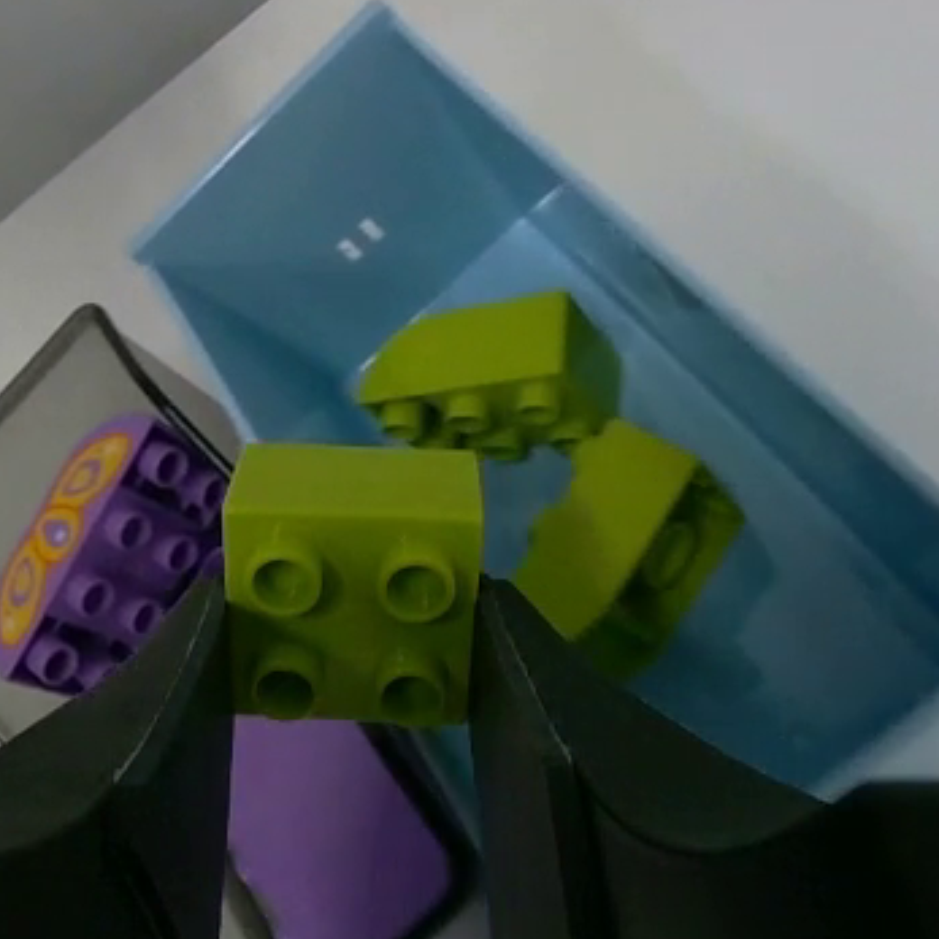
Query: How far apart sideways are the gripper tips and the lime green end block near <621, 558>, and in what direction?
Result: Roughly 46 mm to the right for the lime green end block near <621, 558>.
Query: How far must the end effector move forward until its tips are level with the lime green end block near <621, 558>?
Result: I'd say 25 mm.
